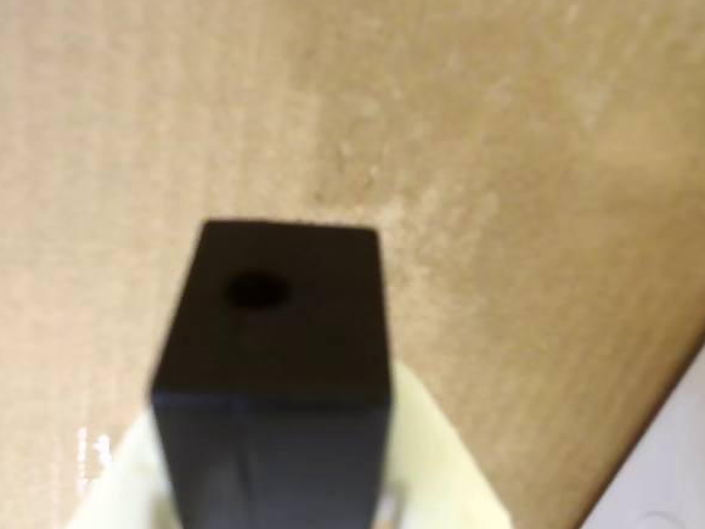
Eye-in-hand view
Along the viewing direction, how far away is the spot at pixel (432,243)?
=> 140 mm
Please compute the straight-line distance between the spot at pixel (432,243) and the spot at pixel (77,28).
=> 54 mm
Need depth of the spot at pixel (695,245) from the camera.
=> 143 mm
